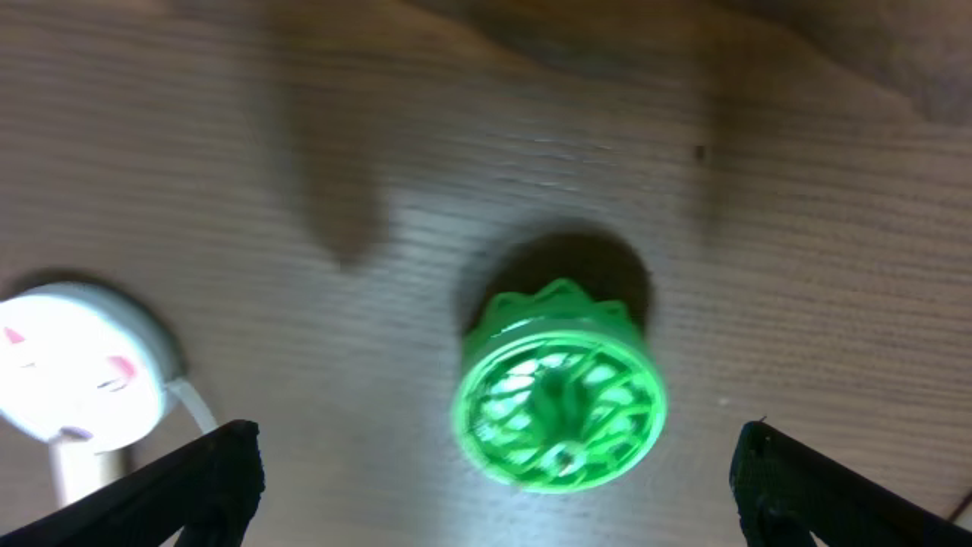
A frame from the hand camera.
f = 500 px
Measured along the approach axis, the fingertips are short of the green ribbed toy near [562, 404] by 1.4 cm.
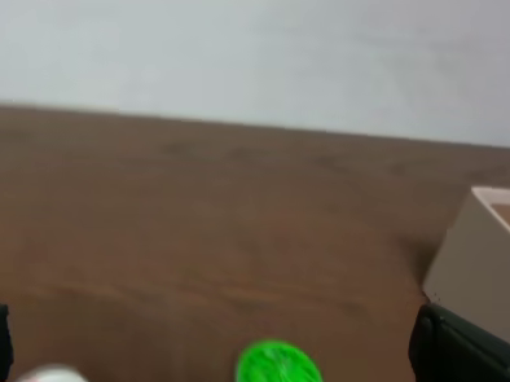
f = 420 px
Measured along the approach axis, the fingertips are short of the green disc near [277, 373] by 10.0 cm.
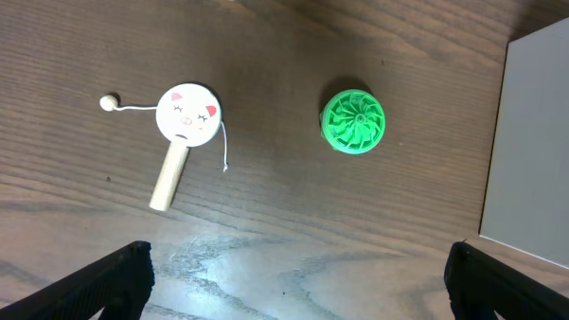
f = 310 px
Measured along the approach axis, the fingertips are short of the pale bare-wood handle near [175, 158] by 14.3 cm.
